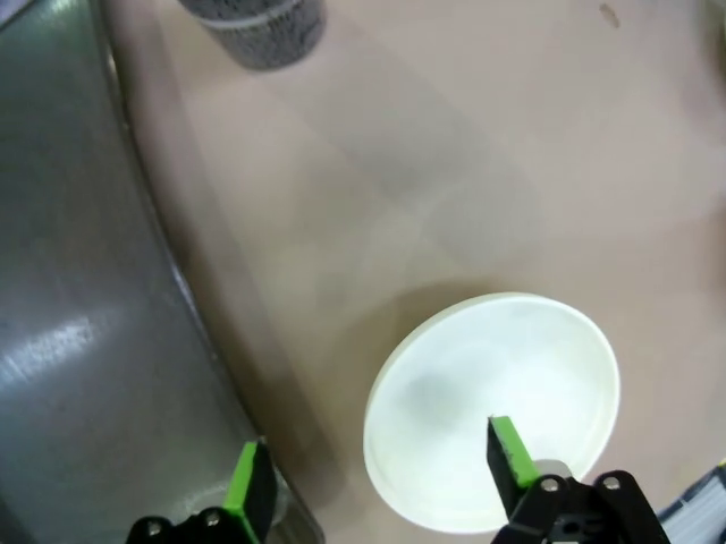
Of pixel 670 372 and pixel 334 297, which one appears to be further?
pixel 670 372

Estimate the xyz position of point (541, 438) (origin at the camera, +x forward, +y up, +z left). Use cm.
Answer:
(17.1, -7.5, -8.4)

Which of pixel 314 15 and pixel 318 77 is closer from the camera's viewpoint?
pixel 314 15

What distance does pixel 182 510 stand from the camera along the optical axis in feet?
0.658

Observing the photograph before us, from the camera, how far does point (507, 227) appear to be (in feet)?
0.606

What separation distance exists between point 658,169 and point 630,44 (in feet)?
0.243

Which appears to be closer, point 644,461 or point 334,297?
point 334,297

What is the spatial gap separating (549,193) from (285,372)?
154 millimetres

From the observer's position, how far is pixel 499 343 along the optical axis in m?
0.169

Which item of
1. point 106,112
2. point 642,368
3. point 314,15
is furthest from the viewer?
point 642,368

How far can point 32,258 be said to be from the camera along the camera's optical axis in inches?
6.73

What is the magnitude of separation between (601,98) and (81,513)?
0.409 m

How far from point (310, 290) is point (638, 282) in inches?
6.97

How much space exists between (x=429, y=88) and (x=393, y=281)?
0.090 meters

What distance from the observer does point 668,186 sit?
18.6cm

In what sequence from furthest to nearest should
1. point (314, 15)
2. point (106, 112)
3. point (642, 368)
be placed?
point (642, 368) > point (106, 112) > point (314, 15)

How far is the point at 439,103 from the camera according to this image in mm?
174

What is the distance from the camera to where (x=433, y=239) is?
184 mm

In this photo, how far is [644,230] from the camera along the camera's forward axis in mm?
189

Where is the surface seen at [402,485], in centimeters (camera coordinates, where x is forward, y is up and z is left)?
(15.9, -8.8, -1.7)

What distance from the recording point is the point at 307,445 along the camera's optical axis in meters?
0.198

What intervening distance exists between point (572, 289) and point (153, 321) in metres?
0.209

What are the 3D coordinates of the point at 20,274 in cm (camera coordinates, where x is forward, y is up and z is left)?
(17.2, 0.2, 18.9)
